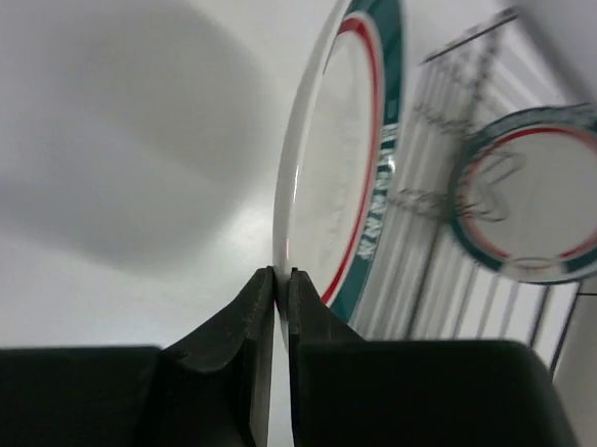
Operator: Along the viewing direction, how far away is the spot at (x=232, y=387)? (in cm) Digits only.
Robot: 5
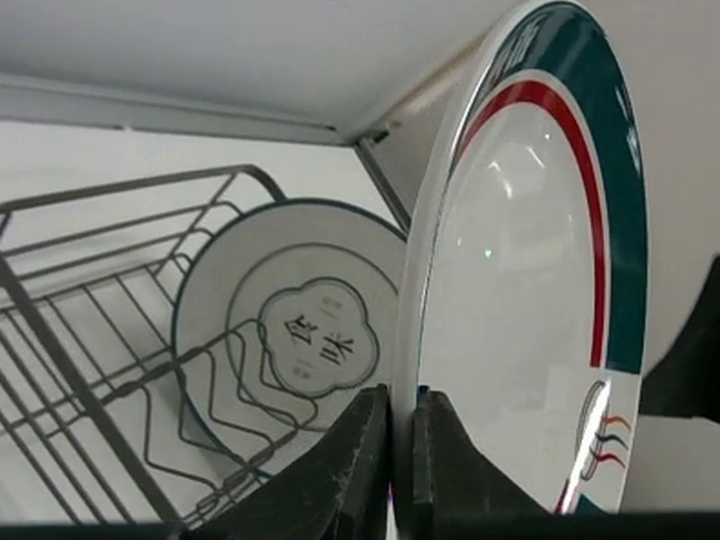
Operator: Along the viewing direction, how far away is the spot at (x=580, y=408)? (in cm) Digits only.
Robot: 25
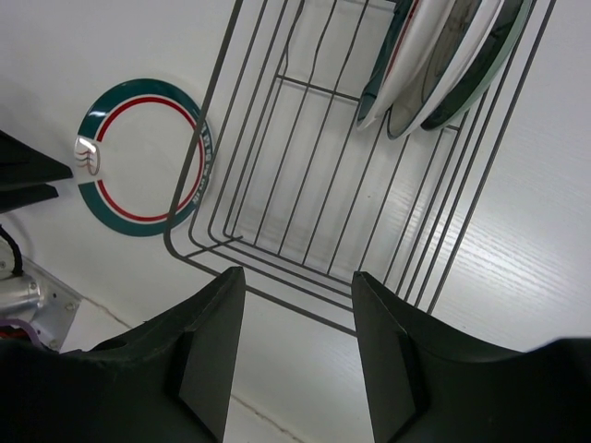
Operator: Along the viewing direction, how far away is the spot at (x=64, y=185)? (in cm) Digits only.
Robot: 50
